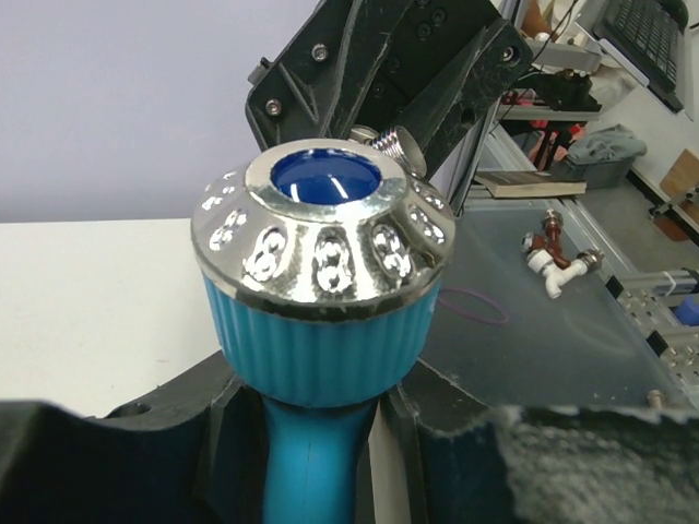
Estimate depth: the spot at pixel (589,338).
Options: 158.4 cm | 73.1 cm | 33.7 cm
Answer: 73.1 cm
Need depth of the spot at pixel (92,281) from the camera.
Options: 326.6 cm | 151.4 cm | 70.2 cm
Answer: 70.2 cm
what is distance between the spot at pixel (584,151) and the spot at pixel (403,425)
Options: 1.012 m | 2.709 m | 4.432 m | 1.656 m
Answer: 2.709 m
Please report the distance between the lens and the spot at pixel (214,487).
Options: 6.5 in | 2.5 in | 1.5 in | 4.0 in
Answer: 2.5 in
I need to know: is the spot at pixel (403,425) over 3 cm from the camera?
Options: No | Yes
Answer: Yes
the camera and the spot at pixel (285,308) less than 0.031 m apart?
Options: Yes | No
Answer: No
